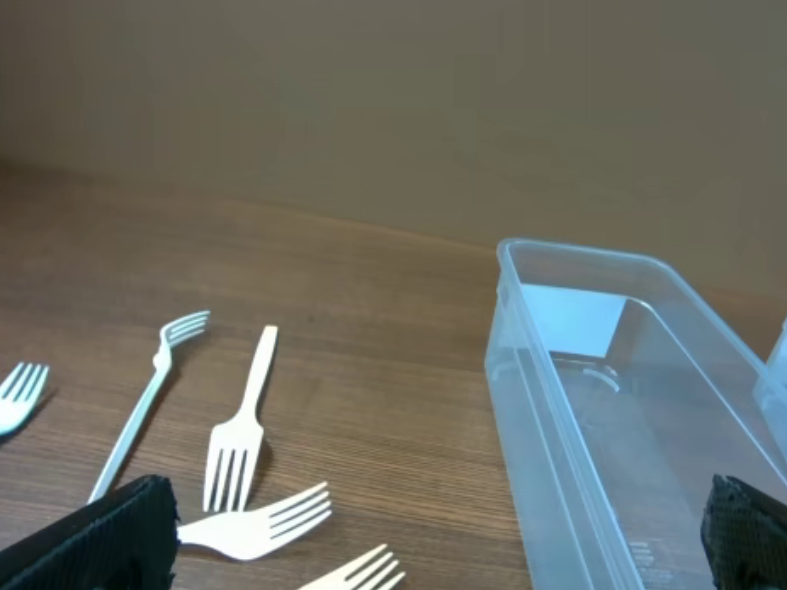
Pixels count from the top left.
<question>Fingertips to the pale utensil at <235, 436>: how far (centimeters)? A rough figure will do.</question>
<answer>About 25 centimeters straight-line.</answer>
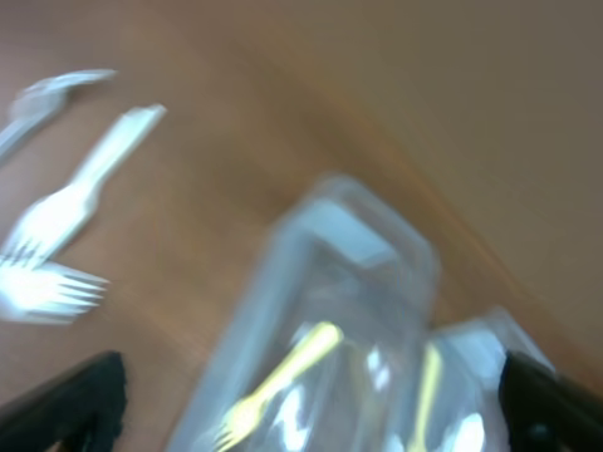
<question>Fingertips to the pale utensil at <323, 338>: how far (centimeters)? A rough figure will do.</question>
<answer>About 33 centimeters straight-line.</answer>
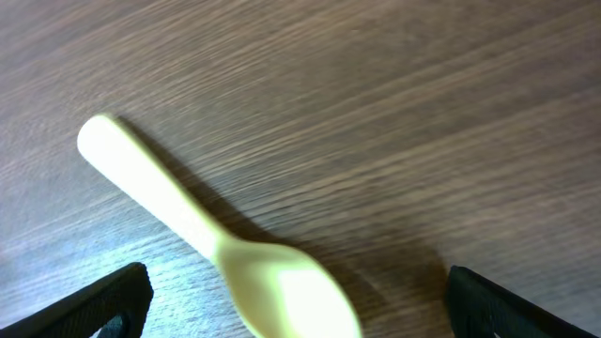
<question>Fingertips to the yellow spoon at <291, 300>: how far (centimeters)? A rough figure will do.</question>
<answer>About 2 centimeters straight-line.</answer>
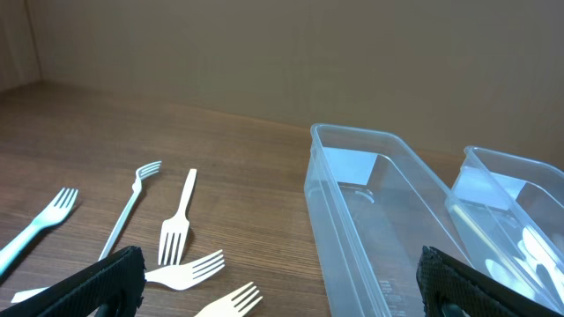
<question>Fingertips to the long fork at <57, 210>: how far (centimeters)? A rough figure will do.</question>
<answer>About 33 centimeters straight-line.</answer>
